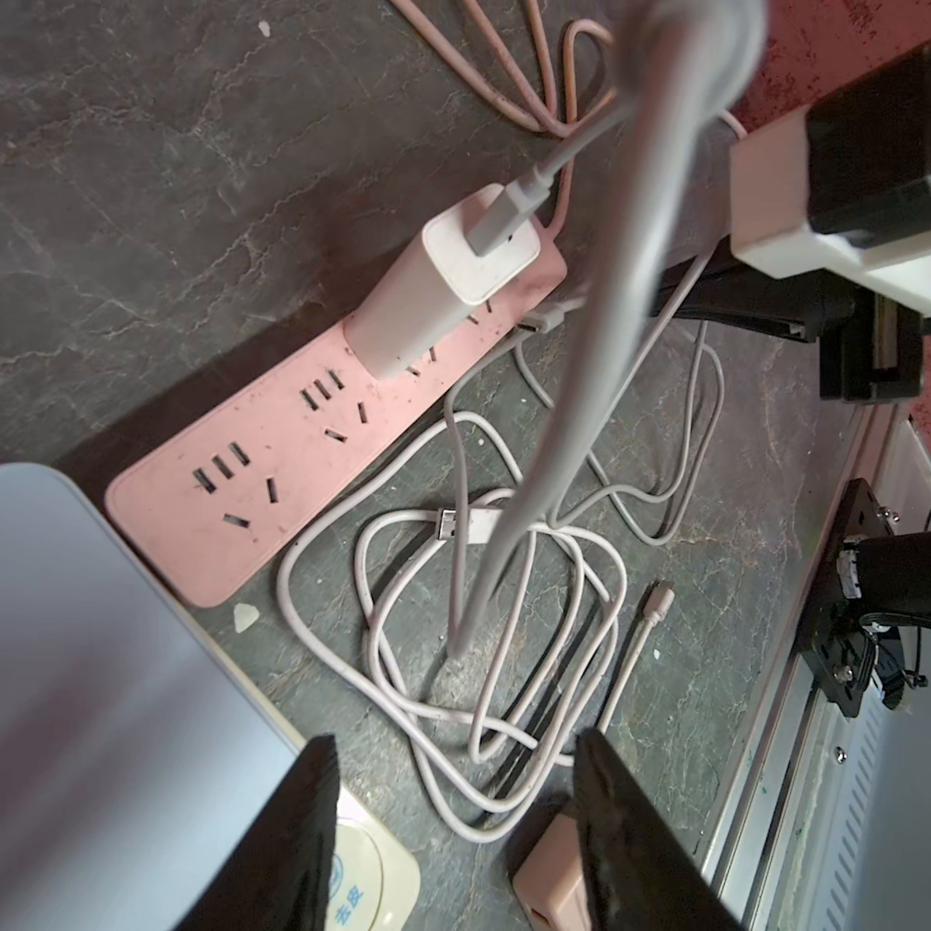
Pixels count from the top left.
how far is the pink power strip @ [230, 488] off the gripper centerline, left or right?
Just about 7 cm left.
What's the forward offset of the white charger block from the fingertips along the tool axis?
Still 9 cm.
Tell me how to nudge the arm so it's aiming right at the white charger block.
Needs 0 cm left and 6 cm up to point at the white charger block.
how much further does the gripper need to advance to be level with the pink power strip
Looks like 8 cm.
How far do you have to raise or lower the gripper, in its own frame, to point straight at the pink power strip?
Just 1 cm up.
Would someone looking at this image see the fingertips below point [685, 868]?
No.
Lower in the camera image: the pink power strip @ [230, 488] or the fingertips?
In the camera image, the fingertips appear lower than the pink power strip @ [230, 488].
